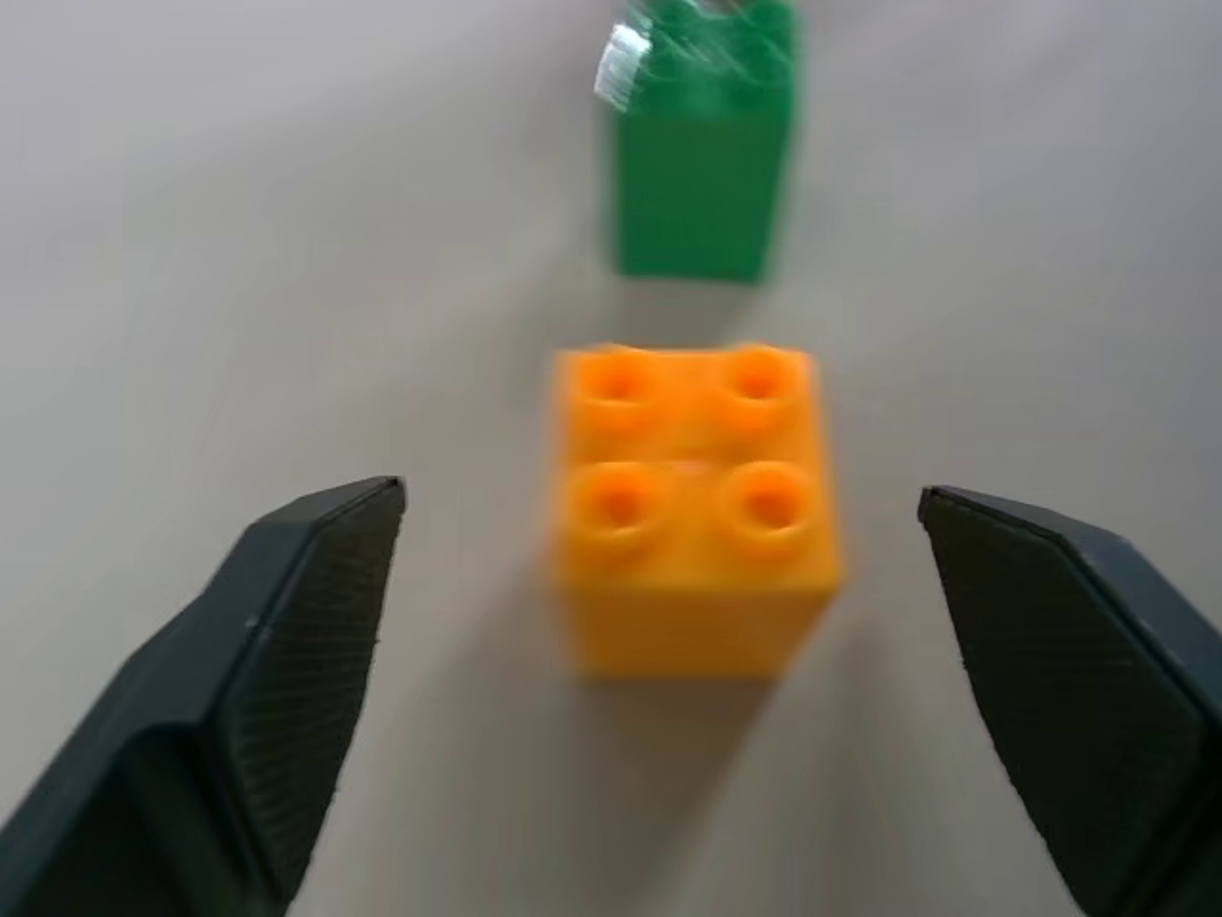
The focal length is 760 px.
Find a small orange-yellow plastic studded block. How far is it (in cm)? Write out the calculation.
Location: (692, 509)
Edge pixels: (560, 511), (833, 511)
Span in the image = 833 - 560 = 273 px
Physical span ≈ 3.3 cm
Depth = focal length * physical span / span in the image = 760 * 3.3 / 273 = 9.2 cm
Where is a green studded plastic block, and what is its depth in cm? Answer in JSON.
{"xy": [701, 153], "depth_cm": 13.6}
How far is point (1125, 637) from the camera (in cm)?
6.3
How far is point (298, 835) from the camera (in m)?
0.066
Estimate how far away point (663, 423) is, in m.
0.100
